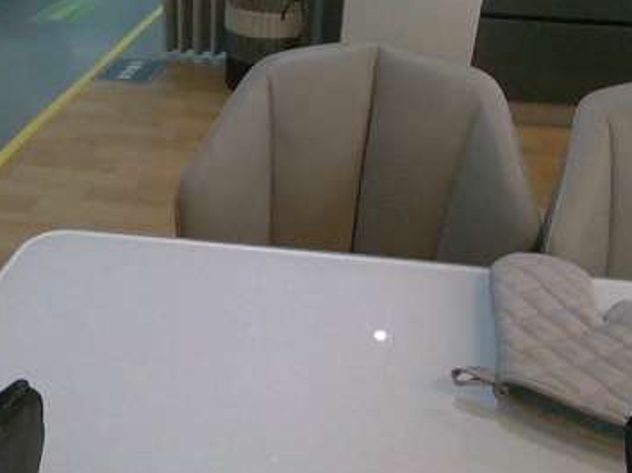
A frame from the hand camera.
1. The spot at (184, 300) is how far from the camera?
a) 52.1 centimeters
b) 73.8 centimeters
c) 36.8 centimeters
b
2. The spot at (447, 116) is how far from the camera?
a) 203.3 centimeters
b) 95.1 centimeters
b
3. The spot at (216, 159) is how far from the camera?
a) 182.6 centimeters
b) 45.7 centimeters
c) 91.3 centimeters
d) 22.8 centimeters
c
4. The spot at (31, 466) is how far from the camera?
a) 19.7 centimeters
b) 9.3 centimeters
b
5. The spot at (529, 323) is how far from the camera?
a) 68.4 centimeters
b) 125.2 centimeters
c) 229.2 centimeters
a
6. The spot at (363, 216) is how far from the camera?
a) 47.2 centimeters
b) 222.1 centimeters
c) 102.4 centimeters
c
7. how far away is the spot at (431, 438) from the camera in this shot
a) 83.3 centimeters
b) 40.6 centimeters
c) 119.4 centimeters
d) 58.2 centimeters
d
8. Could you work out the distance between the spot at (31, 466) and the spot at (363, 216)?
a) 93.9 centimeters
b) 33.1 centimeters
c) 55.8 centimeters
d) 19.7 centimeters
a
